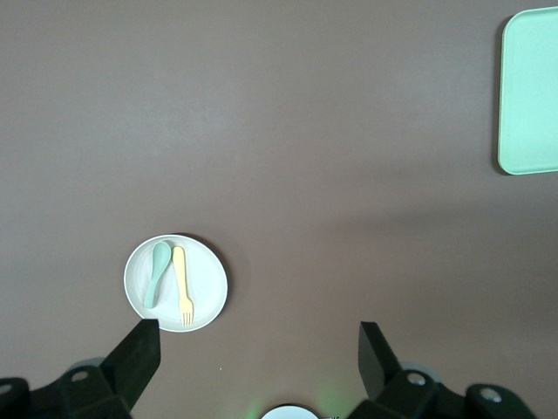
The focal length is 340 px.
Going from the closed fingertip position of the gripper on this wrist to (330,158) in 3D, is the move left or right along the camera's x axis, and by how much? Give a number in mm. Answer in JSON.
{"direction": "right", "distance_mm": 97}

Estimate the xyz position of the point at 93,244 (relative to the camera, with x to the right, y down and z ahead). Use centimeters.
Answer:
(-36.3, 6.1, 64.8)

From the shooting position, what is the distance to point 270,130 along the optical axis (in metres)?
0.598

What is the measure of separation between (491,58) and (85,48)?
0.693m

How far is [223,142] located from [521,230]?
57.5cm

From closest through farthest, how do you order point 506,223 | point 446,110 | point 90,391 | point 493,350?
1. point 90,391
2. point 446,110
3. point 506,223
4. point 493,350

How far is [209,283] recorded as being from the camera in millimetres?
656

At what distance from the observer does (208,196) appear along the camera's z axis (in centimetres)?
62.5

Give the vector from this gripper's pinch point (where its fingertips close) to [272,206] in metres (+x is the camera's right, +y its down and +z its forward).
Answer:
(-0.007, -0.075, 0.462)

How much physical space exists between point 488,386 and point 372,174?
1.755ft

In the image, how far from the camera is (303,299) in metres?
0.662

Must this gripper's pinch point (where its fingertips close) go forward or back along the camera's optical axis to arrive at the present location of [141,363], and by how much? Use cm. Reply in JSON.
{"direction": "back", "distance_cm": 3.2}

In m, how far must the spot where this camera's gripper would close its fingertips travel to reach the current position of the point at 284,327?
0.538

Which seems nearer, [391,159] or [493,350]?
[391,159]

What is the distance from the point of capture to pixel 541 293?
2.137 feet

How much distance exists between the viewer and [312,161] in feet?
1.993

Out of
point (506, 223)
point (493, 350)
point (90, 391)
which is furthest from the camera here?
point (493, 350)

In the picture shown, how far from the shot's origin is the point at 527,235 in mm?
628

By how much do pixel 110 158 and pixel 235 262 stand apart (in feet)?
0.981

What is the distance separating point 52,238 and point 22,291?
135 millimetres

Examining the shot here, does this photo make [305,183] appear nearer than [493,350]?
Yes

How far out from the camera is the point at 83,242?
64.7 cm

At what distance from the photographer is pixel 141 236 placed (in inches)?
25.32

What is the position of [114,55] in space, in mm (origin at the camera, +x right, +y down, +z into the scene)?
(-288, -271, 577)

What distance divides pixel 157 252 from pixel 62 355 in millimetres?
319

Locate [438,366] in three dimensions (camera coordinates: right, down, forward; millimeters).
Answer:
(322, 313, 686)

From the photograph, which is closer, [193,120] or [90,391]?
[90,391]
